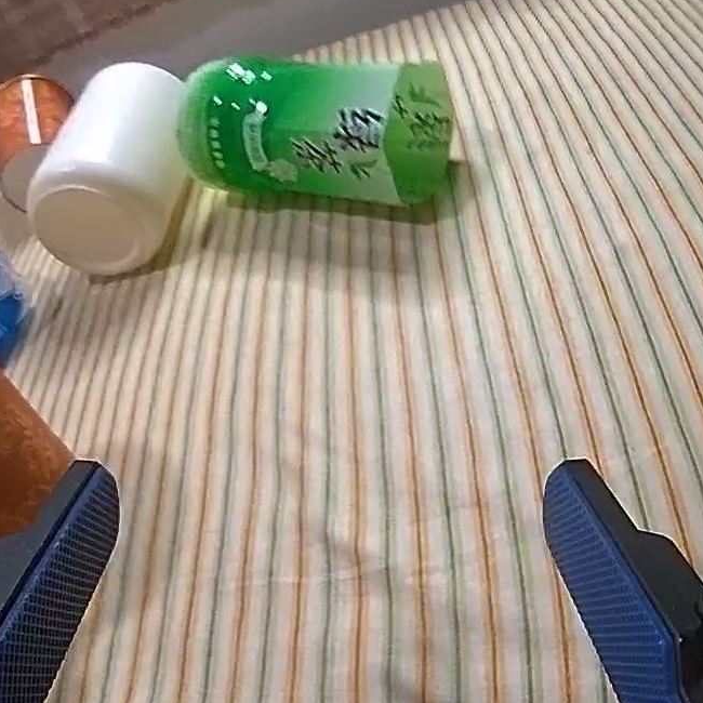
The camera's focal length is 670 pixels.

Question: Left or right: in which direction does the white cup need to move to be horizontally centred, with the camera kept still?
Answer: Right.

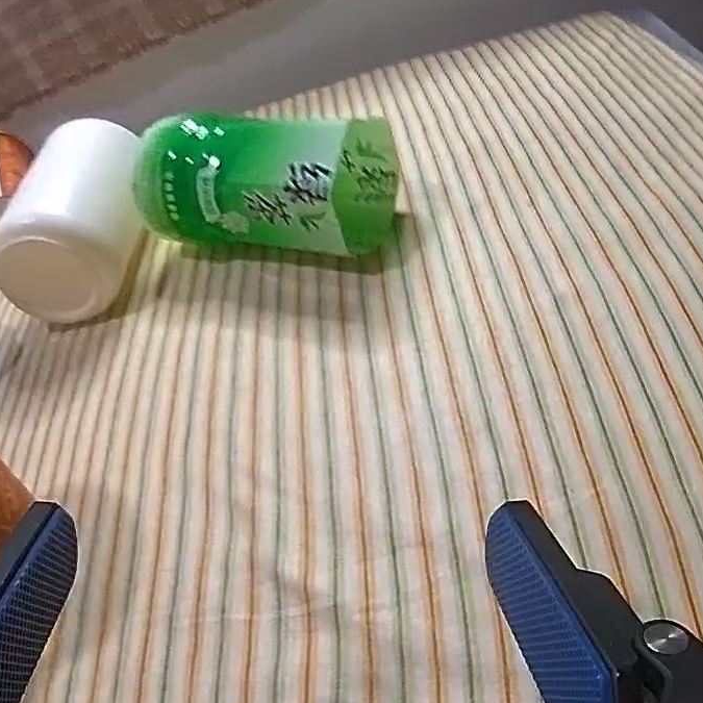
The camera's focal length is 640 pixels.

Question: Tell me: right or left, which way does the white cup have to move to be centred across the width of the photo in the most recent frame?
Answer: Right.

